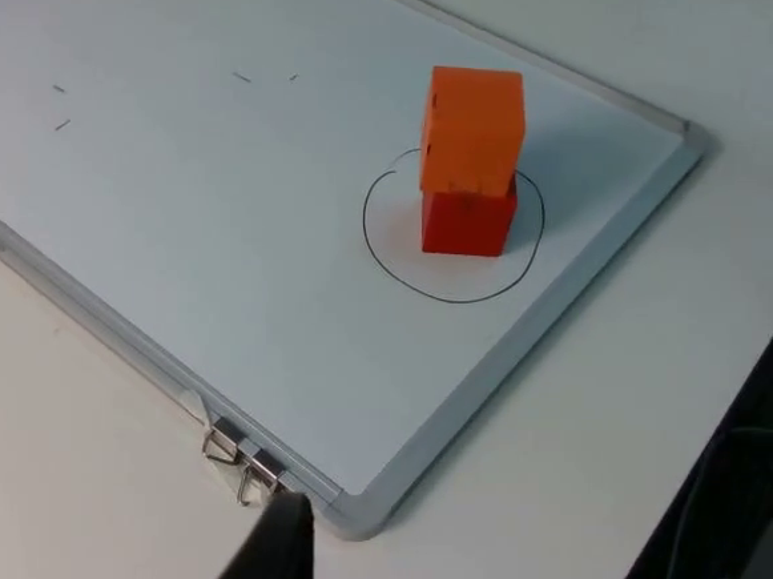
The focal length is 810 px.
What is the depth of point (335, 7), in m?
0.676
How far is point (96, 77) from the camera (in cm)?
61.5
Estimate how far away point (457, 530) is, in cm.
40.7
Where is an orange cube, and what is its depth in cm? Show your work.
Pixel: (472, 135)
Opposite edges: (470, 191), (476, 69)
Apparent span = √((476 − 470)² + (191 − 69)²) = 122 px
Real span ≈ 6.7 cm
Depth = focal length × real span / apparent span = 810 × 6.7 / 122 = 44.5 cm
